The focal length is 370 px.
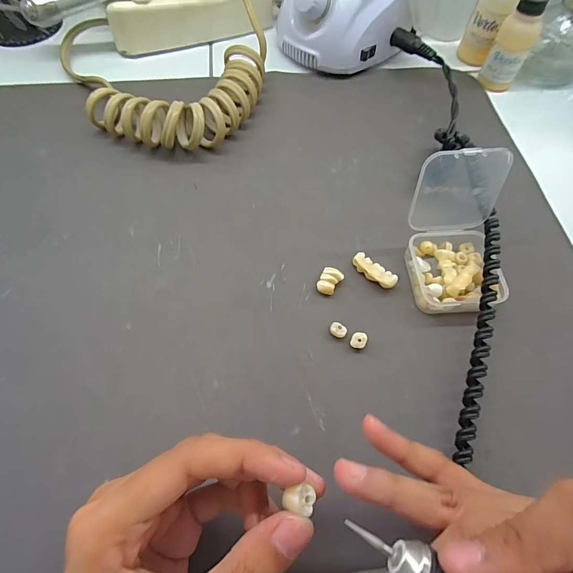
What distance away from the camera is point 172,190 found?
290 mm

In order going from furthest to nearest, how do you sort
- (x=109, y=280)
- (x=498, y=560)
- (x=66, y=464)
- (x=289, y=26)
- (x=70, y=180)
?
(x=289, y=26), (x=70, y=180), (x=109, y=280), (x=66, y=464), (x=498, y=560)

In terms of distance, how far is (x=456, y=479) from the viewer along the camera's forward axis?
0.163 meters

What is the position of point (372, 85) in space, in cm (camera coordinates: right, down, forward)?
(8.5, -19.9, 36.6)

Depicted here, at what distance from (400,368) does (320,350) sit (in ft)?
0.166

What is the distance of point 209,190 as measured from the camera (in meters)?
0.290

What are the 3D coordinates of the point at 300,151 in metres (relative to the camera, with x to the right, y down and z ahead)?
(0.012, -0.114, 0.312)

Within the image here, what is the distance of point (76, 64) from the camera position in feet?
1.153

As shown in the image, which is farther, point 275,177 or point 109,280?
point 275,177

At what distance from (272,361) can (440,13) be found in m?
0.394

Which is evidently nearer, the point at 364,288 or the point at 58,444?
the point at 58,444

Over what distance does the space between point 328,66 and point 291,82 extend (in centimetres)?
3.7

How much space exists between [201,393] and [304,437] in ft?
0.215

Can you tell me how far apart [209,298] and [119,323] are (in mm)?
60

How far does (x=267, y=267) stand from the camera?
25.8 centimetres

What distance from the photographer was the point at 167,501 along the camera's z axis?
0.434 ft

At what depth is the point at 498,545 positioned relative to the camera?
0.111 metres

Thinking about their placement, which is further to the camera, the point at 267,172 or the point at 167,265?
the point at 267,172

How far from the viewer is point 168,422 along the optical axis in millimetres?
211

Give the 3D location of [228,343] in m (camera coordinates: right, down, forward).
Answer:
(-0.037, 0.036, 0.234)

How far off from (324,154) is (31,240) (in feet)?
0.772

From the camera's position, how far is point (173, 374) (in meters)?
0.224

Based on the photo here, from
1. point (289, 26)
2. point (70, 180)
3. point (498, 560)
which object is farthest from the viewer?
point (289, 26)
